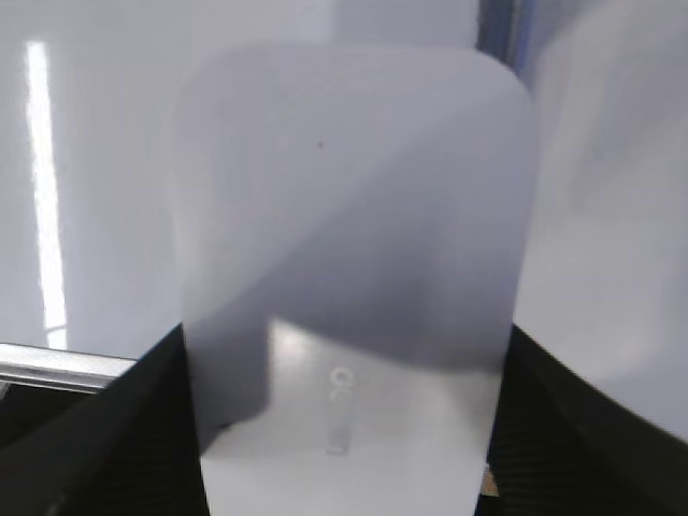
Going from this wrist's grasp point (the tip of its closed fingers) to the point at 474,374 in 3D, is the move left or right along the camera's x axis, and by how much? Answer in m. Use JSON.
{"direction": "right", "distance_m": 0.026}

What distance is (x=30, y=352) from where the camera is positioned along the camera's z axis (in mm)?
244

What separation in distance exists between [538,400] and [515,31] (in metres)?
0.153

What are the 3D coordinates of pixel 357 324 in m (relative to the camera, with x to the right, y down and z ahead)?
(0.002, 0.016, 0.097)

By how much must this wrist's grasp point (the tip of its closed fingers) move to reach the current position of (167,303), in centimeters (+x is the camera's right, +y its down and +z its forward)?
(-7.9, 0.4, 11.5)

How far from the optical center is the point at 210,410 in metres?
0.104

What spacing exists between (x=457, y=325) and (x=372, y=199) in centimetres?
2.9

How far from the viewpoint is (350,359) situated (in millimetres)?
99

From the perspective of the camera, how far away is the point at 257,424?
10.4cm

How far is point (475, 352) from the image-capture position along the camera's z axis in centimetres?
9.9

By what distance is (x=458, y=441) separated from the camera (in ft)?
0.345

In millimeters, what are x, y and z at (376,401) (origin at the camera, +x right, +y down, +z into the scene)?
(6, 31, 102)

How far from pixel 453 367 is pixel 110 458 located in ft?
0.196

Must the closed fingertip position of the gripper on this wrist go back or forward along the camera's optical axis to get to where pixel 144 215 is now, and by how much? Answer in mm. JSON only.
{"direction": "forward", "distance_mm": 105}

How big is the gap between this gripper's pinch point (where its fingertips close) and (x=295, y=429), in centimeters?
2.3

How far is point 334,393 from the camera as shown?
10.2cm

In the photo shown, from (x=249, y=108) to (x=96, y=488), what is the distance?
0.191 ft

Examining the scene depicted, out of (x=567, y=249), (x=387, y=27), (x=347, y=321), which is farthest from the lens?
(x=567, y=249)

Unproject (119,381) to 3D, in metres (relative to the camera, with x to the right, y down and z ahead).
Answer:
(-0.039, 0.024, 0.091)

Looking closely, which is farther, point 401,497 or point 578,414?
point 401,497

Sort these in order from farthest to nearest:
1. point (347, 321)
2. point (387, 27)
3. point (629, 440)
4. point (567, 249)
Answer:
1. point (567, 249)
2. point (387, 27)
3. point (347, 321)
4. point (629, 440)

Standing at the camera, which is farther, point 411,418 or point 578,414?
point 411,418

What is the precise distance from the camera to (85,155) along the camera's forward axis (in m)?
0.220

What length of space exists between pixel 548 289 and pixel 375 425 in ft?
0.497

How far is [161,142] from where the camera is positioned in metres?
0.216

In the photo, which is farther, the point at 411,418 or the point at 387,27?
the point at 387,27
